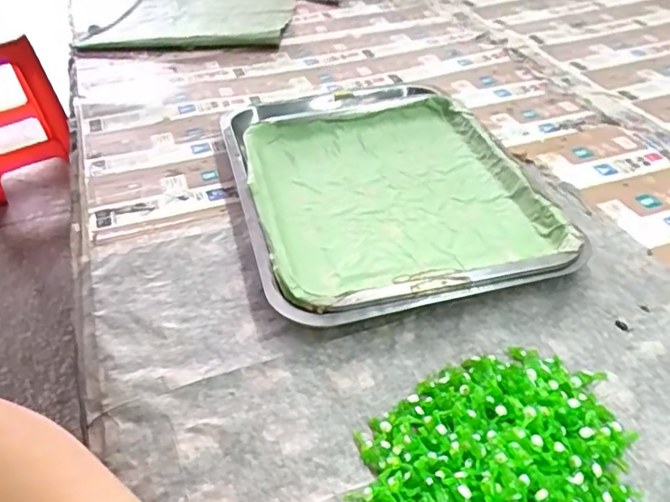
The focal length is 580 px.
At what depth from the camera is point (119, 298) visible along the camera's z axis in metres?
0.451

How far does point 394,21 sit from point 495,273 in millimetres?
619

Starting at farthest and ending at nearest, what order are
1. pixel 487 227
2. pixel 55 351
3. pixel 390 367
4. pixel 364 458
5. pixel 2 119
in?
pixel 2 119, pixel 55 351, pixel 487 227, pixel 390 367, pixel 364 458

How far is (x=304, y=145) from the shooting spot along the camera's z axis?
0.610m

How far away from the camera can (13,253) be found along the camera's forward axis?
1584mm

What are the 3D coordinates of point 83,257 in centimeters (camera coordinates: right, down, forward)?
(-21.2, 0.6, 48.7)

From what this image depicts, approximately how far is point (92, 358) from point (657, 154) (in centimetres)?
57.4

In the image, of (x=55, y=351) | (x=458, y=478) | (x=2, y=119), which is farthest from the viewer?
(x=2, y=119)

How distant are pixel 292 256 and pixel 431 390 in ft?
0.485

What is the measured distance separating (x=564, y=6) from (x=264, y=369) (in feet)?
2.733

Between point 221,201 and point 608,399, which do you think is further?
point 221,201

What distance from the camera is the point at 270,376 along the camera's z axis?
0.391m

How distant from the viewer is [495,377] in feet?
1.203

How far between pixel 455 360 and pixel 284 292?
130 mm

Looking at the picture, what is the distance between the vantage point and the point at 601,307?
1.424 ft

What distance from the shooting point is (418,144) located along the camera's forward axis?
0.609 metres

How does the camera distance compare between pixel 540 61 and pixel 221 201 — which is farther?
pixel 540 61

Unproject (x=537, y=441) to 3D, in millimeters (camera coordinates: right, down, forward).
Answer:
(113, 106, 321)

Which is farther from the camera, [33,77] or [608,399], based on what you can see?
[33,77]

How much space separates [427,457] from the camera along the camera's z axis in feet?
1.078

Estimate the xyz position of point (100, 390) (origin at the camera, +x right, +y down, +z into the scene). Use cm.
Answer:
(-15.6, 9.3, 38.4)

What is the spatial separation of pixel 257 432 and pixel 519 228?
284mm

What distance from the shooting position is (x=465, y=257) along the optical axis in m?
0.469
